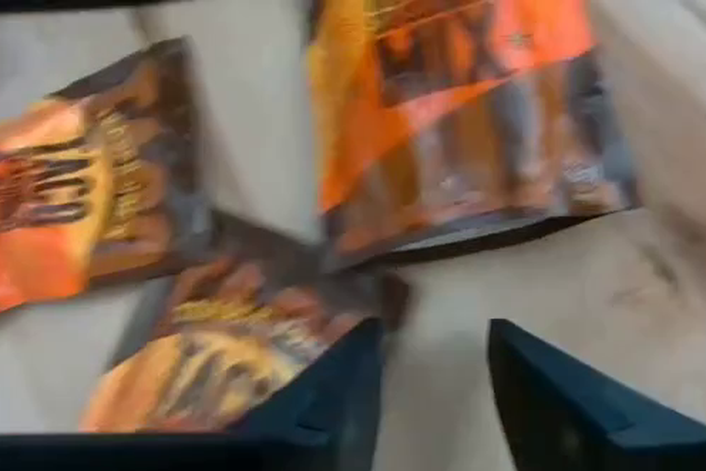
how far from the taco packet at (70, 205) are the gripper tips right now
The distance separating the taco packet at (70, 205) from the fingertips is 12.5 centimetres.
